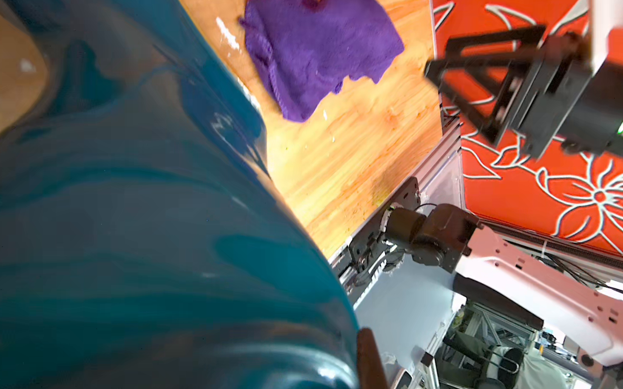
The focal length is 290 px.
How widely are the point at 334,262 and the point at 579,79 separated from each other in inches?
13.66

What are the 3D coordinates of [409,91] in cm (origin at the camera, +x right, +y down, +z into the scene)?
(17.2, -16.7, 47.3)

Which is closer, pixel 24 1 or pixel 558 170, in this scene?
pixel 24 1

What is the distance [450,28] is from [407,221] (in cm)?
38.2

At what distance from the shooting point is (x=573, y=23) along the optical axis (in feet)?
1.293

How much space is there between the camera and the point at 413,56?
46.0 cm

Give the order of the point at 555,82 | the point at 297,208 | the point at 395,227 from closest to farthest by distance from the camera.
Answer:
the point at 555,82 < the point at 297,208 < the point at 395,227

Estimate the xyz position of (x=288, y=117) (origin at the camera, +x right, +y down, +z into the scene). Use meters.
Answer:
(-0.023, -0.080, 0.318)

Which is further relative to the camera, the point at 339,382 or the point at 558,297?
the point at 558,297

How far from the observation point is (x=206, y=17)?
0.258 metres

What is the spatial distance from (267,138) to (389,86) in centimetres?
23.1

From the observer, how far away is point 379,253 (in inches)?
19.60

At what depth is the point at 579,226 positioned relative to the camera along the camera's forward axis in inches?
21.78

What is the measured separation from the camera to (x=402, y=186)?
0.515 metres

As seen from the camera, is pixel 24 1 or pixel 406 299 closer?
pixel 24 1

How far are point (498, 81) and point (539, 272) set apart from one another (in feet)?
0.840

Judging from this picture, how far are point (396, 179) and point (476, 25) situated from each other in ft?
1.042

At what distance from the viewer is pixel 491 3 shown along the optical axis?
462mm

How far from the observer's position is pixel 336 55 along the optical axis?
0.966 ft

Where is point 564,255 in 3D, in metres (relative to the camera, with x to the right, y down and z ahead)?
(0.570, 0.129, 0.583)

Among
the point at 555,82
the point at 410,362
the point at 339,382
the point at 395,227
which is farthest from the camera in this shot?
the point at 410,362

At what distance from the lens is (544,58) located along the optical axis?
17.3 centimetres

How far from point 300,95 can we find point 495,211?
0.632 m
